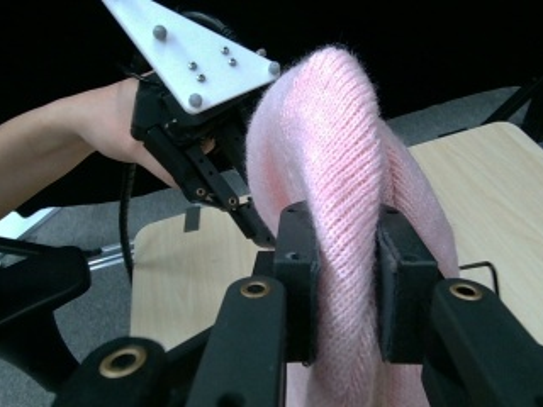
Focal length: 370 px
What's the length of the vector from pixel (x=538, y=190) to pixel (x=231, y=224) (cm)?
about 40.9 cm
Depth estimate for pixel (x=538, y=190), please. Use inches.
about 17.6 in
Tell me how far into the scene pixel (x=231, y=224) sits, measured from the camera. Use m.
about 0.520 m
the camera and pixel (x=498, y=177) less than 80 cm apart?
yes
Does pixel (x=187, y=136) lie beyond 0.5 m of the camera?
no
